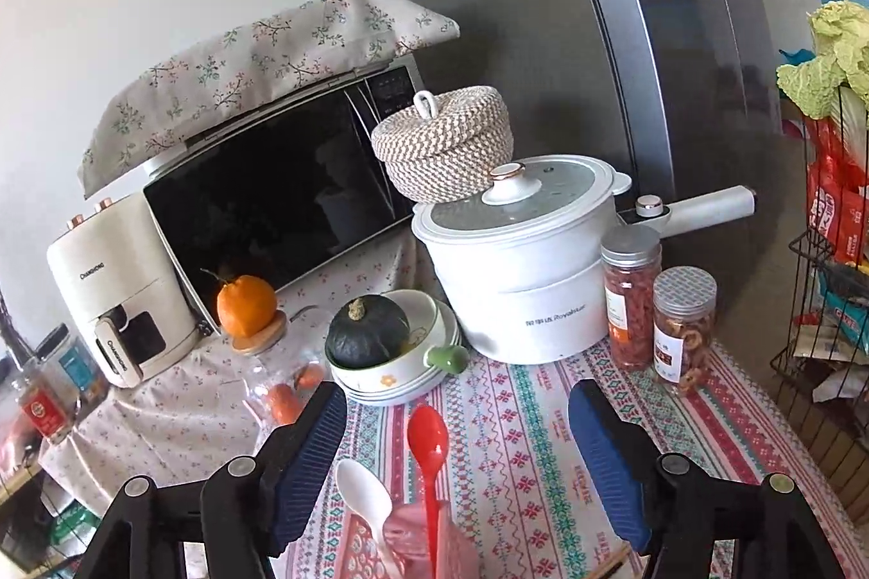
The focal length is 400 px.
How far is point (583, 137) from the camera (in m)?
0.58
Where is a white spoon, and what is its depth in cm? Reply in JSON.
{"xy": [362, 489], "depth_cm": 22.4}
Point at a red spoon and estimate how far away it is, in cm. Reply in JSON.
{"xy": [426, 428], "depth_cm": 22.1}
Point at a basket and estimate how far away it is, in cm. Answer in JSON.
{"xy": [441, 147], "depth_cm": 38.4}
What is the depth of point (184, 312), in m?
0.55
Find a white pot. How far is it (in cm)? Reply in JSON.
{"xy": [515, 251], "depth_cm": 34.7}
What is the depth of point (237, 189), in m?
0.48
